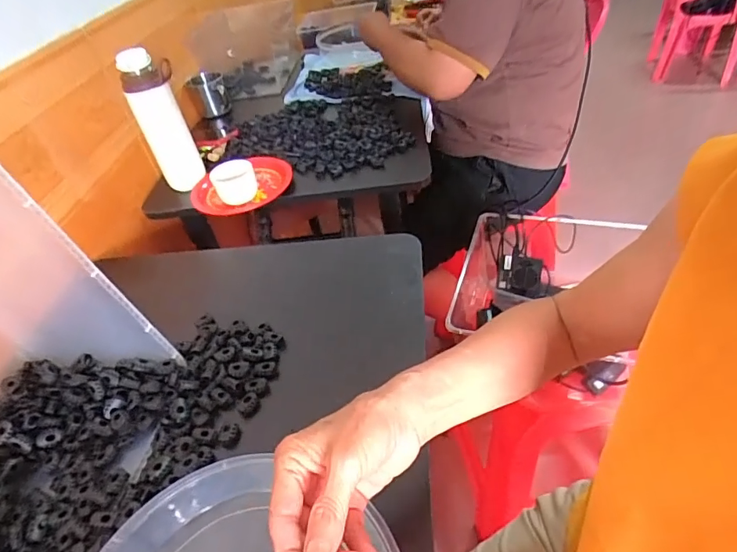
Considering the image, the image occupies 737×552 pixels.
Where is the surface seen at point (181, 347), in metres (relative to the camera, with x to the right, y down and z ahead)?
(-0.212, 0.081, 0.526)

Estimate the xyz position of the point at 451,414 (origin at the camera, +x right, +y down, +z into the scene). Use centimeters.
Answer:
(6.0, 10.0, 33.4)

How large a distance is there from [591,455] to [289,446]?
1042 millimetres

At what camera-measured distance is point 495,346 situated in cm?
37.5

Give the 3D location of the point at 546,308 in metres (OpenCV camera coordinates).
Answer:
(0.158, 0.029, 0.412)

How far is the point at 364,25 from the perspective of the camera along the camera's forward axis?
3.230 ft

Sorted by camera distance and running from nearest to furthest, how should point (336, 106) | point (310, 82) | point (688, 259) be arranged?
point (688, 259), point (336, 106), point (310, 82)

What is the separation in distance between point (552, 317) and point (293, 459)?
25.0 centimetres

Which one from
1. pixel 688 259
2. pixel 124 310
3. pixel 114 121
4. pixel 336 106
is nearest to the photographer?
pixel 688 259

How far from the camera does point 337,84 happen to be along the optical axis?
3.667ft

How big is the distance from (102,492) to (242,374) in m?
0.15

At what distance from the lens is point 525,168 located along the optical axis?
1019 millimetres

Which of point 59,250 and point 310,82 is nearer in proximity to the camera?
point 59,250

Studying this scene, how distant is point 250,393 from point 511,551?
0.999 ft

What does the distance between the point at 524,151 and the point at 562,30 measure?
234mm

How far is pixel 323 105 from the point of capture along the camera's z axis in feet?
3.33

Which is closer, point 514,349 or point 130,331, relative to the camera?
point 514,349

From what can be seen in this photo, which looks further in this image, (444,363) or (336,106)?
(336,106)

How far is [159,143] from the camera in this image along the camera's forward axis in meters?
0.78

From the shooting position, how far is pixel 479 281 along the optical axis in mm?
909

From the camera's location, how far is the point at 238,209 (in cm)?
74.6

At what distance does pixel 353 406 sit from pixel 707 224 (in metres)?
0.22

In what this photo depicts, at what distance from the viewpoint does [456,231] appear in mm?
1083
